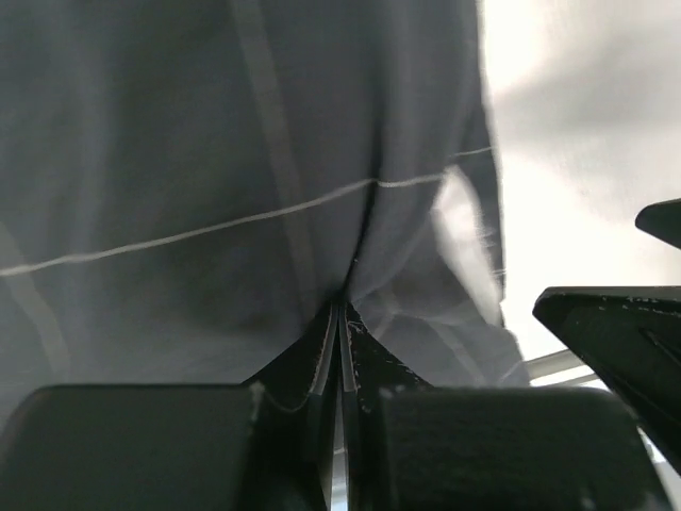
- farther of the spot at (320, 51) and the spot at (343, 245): The spot at (343, 245).
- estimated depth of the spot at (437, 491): 29 millimeters.
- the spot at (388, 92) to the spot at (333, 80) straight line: 19 millimeters.
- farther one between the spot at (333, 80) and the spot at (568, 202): The spot at (568, 202).
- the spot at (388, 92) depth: 139 millimeters.
